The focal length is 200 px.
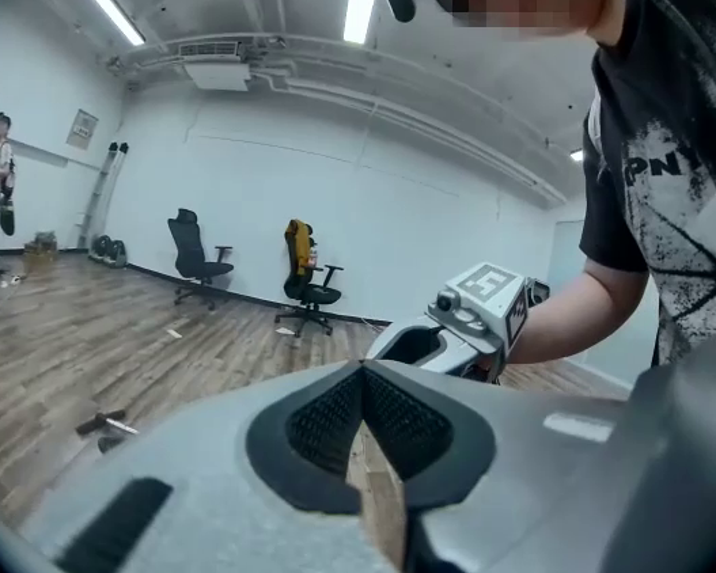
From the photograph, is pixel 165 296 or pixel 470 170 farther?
pixel 470 170

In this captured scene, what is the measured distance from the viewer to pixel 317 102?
2.36 metres

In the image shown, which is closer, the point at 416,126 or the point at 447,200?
the point at 416,126

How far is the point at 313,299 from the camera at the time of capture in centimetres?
238.0

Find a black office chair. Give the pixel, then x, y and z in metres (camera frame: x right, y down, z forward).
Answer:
(197, 262), at (-2.002, -0.252, 2.164)

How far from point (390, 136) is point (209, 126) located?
9.355ft

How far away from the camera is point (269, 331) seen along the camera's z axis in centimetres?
220.0

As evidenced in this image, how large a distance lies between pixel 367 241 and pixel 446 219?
51.96 inches

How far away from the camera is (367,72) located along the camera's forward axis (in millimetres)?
1891

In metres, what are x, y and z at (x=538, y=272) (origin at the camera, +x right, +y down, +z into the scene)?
(3.659, -0.193, 3.384)

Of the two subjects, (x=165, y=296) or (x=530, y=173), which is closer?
(x=165, y=296)

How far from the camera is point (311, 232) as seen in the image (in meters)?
2.70

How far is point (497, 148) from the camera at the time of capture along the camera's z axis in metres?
2.55

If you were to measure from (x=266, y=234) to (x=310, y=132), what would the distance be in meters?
1.63

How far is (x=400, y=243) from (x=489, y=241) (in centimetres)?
167.1

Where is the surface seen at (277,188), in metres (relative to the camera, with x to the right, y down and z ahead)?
(-1.119, -1.351, 2.528)

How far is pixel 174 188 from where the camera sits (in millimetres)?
2254

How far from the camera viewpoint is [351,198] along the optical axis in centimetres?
270.6
